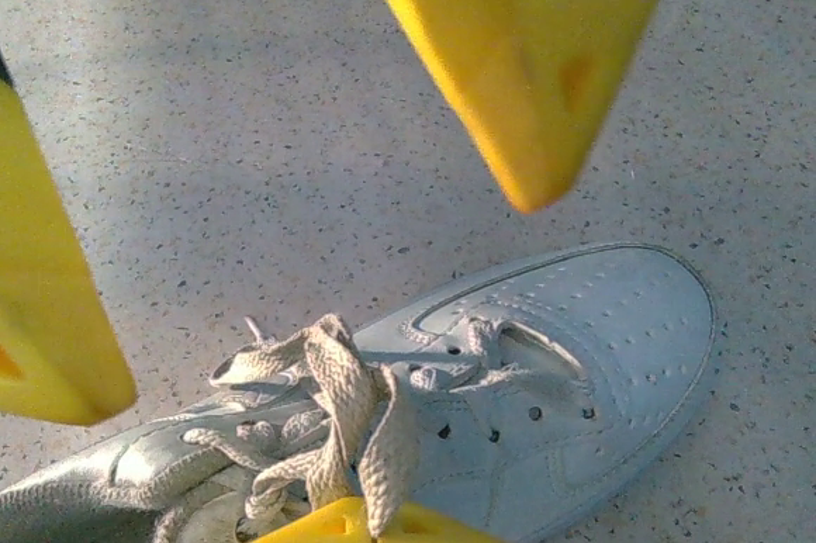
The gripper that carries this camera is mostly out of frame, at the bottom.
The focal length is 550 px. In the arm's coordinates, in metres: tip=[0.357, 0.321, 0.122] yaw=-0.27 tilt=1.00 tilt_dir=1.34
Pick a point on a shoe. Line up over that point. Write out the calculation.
Shoe: at (577, 359)
Where the gripper would land: (376, 528)
Offset right in the picture ≈ 0.053 m
Offset up in the picture ≈ 0.049 m
Picture right, in the arm's axes = (cos(yaw), sin(yaw)) = (cos(-0.27), sin(-0.27)) = (0.964, -0.267)
Picture up, in the arm's axes = (-sin(yaw), cos(yaw)) = (0.267, 0.964)
Move = offset right × picture right + offset up × picture up = 0.053 × (0.964, -0.267) + 0.049 × (0.267, 0.964) = (0.064, 0.033) m
New position = tip + move = (0.357, 0.321) + (0.064, 0.033) = (0.421, 0.354) m
Distance to move = √(0.064² + 0.033²) = 0.072 m
Lined up before moving (within 0.02 m)? 0.072 ≥ 0.02, so no
